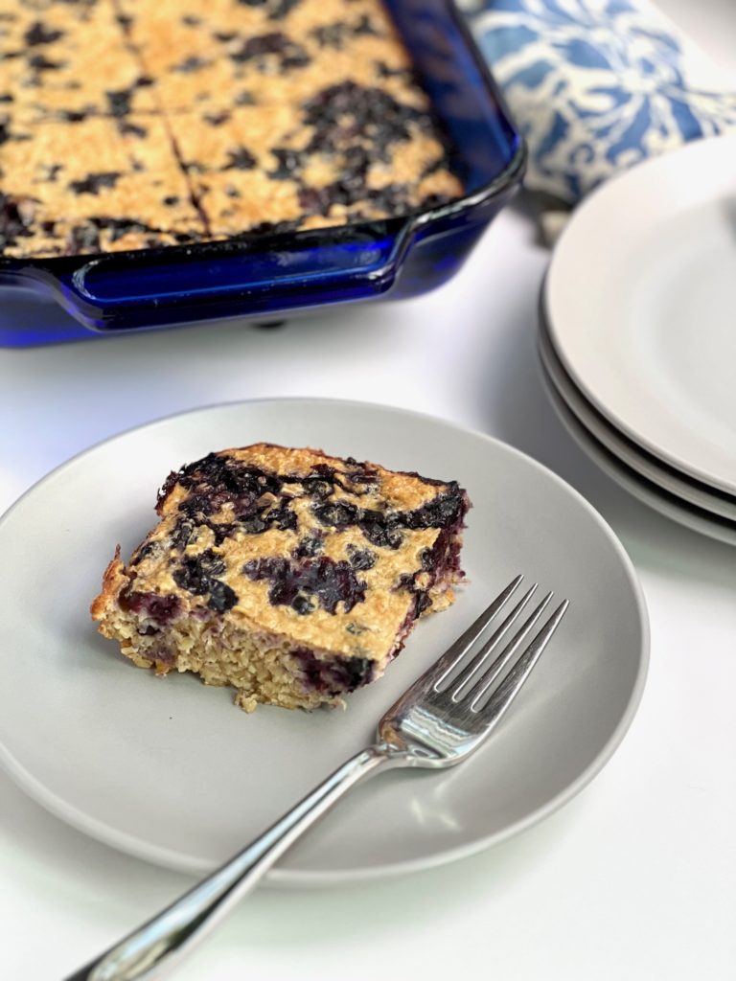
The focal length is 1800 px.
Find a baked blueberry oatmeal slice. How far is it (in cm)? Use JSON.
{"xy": [286, 573], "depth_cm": 57.2}
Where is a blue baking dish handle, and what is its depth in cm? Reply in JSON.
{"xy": [236, 279], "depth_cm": 65.4}
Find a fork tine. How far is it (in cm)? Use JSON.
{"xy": [518, 671], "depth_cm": 56.9}
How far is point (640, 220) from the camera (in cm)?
75.1
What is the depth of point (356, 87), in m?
0.808
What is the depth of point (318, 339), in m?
0.738
